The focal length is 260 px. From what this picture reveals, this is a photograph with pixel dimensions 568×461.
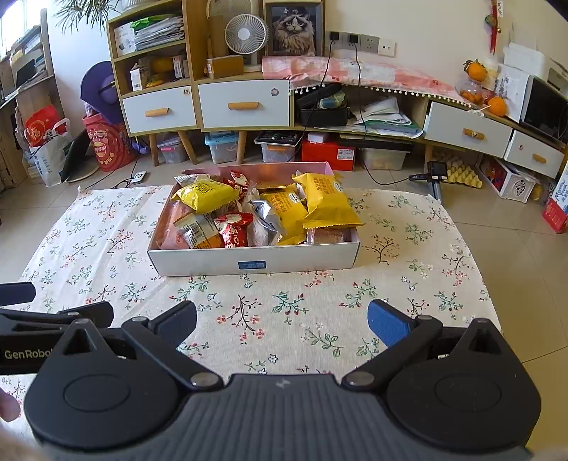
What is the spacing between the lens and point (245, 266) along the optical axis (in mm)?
306

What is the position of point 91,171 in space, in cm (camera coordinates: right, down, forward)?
(-112.1, -41.0, 122.3)

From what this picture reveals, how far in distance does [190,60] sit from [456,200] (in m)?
1.261

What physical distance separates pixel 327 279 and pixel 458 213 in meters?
0.930

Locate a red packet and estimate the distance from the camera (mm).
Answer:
[233, 229], 316 mm

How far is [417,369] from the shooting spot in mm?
55

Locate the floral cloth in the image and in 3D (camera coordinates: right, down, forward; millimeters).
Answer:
(408, 255), at (176, 20, 337)

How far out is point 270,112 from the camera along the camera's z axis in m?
0.956

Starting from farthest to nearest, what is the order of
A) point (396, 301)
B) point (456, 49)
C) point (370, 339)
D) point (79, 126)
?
point (79, 126)
point (456, 49)
point (396, 301)
point (370, 339)

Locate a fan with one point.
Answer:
(245, 35)

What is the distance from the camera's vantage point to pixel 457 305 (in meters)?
0.275

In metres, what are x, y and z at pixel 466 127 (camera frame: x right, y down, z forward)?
(0.776, -0.477, 0.833)

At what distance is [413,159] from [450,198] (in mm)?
285

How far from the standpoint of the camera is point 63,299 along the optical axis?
286mm

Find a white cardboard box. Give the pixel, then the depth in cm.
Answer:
(256,261), 30.2 cm

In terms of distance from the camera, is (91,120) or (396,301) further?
(91,120)

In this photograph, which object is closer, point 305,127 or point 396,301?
point 396,301

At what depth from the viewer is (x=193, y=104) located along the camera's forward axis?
941 mm

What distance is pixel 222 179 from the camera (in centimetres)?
43.6

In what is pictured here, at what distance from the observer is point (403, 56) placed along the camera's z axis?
3.024ft

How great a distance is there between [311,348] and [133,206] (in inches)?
15.41
